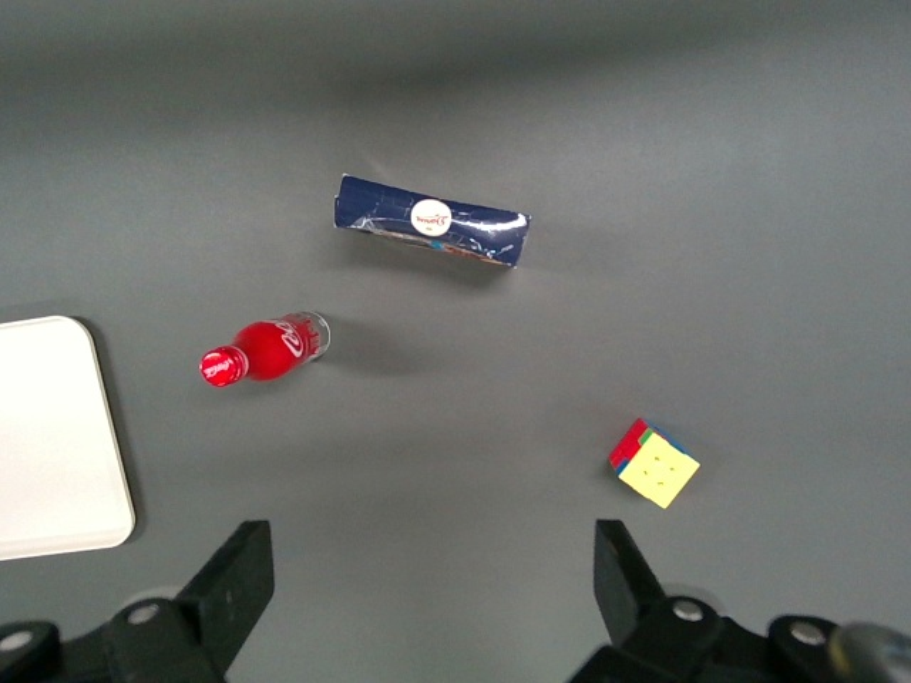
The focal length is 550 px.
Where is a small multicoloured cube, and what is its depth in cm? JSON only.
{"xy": [646, 458], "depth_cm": 52.3}
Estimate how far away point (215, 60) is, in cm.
54.6
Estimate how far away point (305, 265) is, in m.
0.572
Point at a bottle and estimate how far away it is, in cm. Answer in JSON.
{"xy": [266, 349], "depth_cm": 45.2}
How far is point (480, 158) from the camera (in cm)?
54.6
